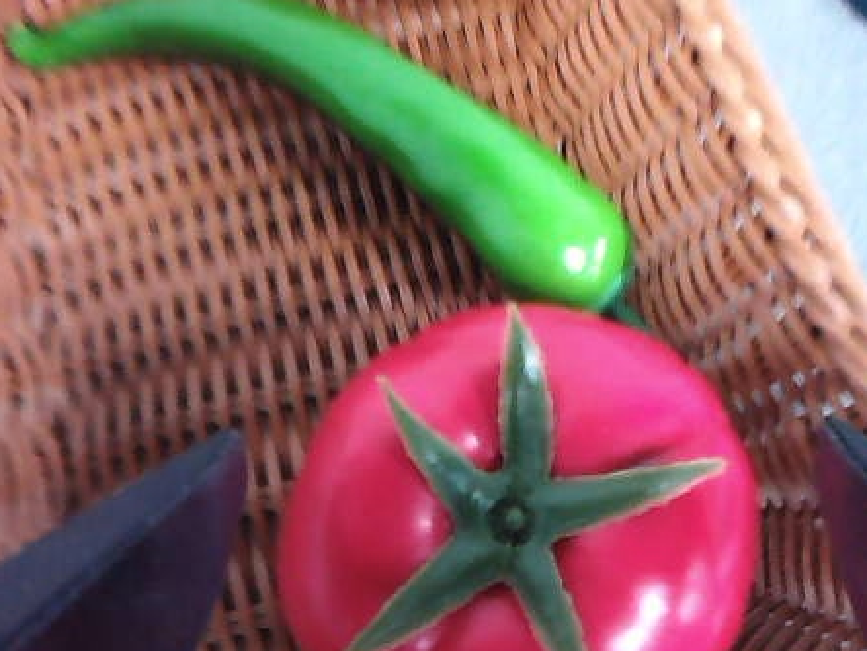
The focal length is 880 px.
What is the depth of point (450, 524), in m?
0.133
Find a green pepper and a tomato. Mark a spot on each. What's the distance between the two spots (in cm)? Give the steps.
Green pepper: pixel (551, 235), depth ~ 18.9 cm
Tomato: pixel (657, 577), depth ~ 13.3 cm
Offset across the image ~ 5.3 cm
Depth offset = 18.9 - 13.3 = 5.6 cm
Total distance = sqrt(offset across the image**2 + depth offset**2) = sqrt(5.3**2 + 5.6**2) = 7.7 cm
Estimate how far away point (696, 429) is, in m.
0.142
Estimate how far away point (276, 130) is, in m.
0.228
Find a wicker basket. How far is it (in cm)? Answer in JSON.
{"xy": [153, 259], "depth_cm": 21.6}
